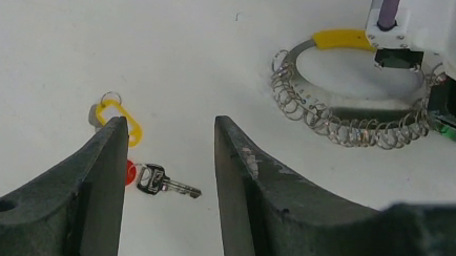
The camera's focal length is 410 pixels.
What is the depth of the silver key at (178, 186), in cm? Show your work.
Physical span ≈ 5.3 cm
Edges: (138, 175), (201, 193)
Span in the image = √((201 − 138)² + (193 − 175)²) = 66 px
Distance from the camera = focal length × physical span ÷ span in the image = 410 × 5.3 ÷ 66 = 32.9 cm
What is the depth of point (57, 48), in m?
0.39
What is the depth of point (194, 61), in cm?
37.5
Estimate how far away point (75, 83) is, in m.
0.37
